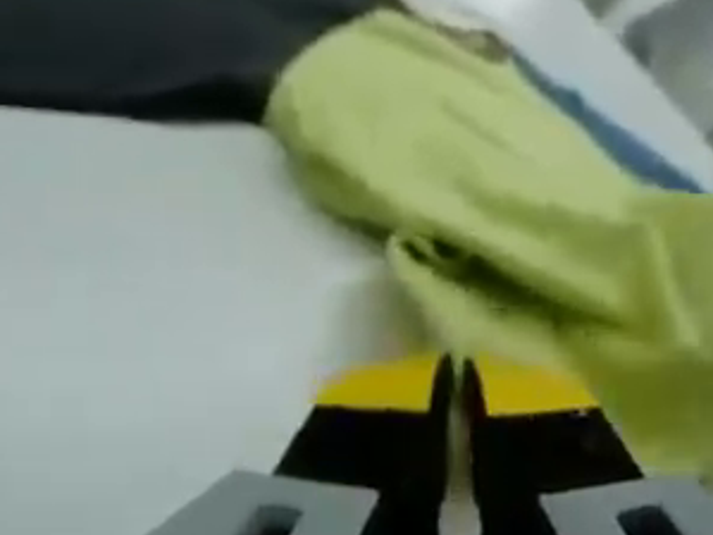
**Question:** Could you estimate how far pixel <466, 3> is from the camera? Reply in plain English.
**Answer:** About 17.9 in.

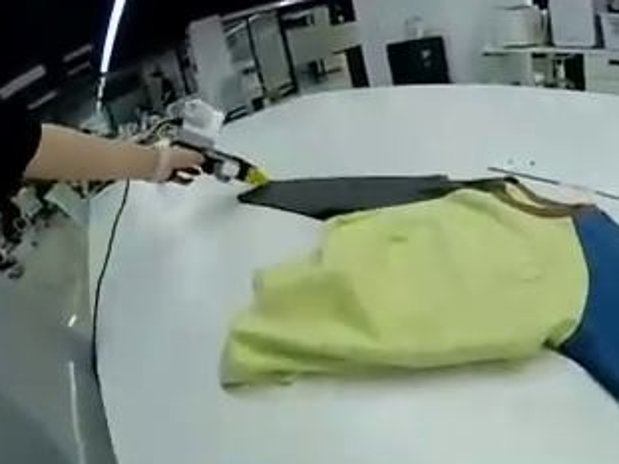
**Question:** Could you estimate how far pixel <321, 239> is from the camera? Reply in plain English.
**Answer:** About 19.9 in.

